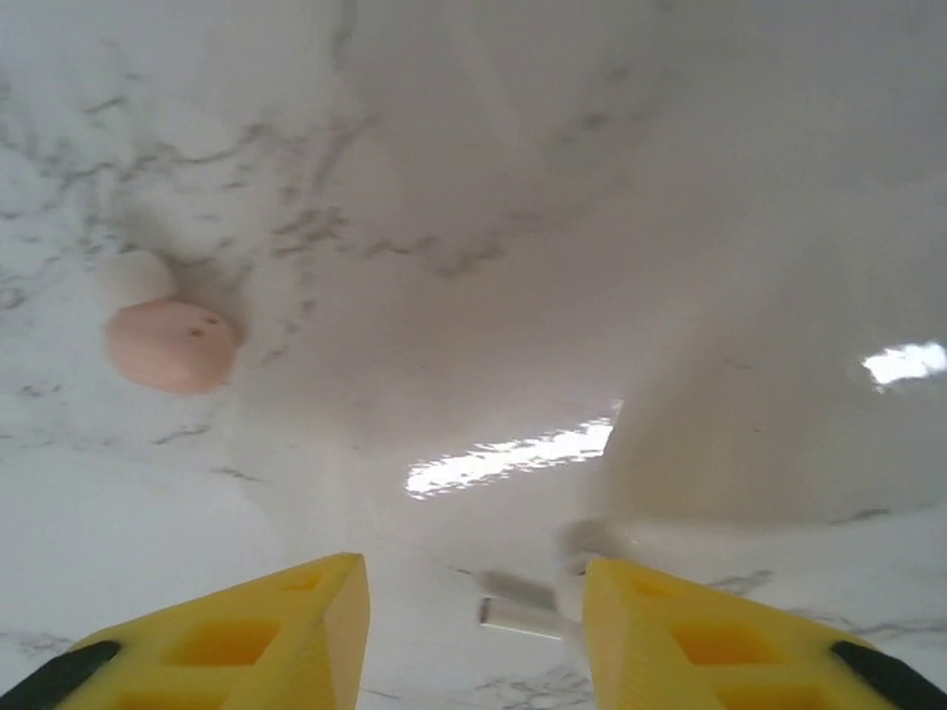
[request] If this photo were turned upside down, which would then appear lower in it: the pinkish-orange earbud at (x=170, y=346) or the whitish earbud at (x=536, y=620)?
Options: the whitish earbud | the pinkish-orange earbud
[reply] the pinkish-orange earbud
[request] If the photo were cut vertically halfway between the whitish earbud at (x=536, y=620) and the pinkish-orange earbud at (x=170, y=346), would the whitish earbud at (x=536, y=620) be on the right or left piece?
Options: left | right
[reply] right
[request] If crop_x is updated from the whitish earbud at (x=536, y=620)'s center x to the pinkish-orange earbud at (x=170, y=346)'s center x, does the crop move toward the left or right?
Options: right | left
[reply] left
